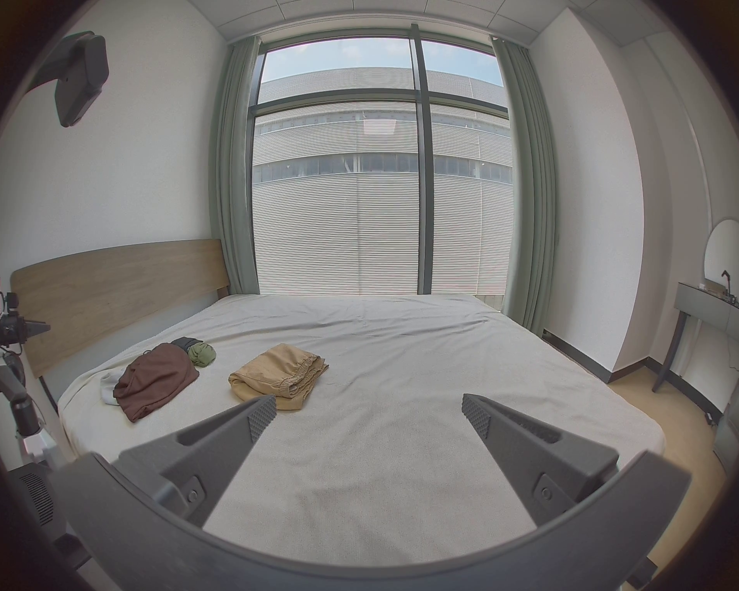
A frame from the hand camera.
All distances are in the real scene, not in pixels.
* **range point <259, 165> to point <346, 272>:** 3.9 ft
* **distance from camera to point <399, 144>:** 4.5 ft
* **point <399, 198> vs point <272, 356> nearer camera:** point <272, 356>
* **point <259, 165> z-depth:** 4.5 ft
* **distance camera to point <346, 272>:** 5.2 ft
